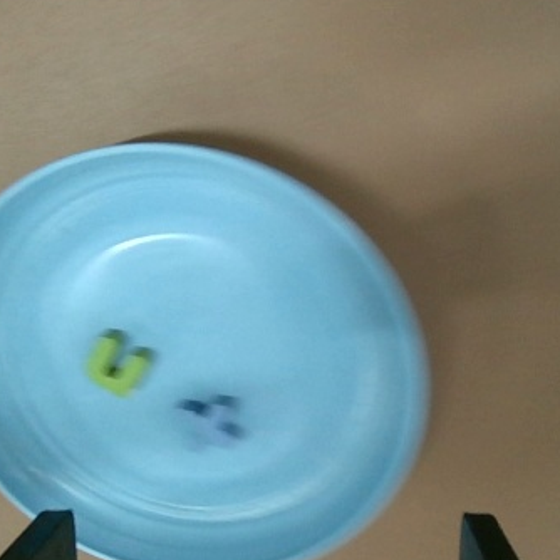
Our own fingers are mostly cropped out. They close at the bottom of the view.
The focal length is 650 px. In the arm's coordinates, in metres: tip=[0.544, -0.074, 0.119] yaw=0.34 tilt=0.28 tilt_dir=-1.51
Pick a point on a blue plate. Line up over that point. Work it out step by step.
Blue plate: at (181, 356)
Spot straight below the gripper: (305, 351)
Error right in the picture: about -0.054 m
Error up in the picture: about -0.003 m
Picture right, in the arm's axes = (cos(yaw), sin(yaw)) = (cos(0.34), sin(0.34)) = (0.943, 0.333)
Picture up, in the arm's axes = (-sin(yaw), cos(yaw)) = (-0.333, 0.943)
Move = error right * picture right + error up * picture up = -0.054 * (0.943, 0.333) + (-0.003) * (-0.333, 0.943) = (-0.050, -0.021) m
New position = tip + move = (0.544, -0.074) + (-0.050, -0.021) = (0.494, -0.095) m
Length of the move = sqrt((-0.050)^2 + (-0.021)^2) = 0.054 m
Lined up before the move (within 0.02 m)? 0.054 >= 0.02, so no
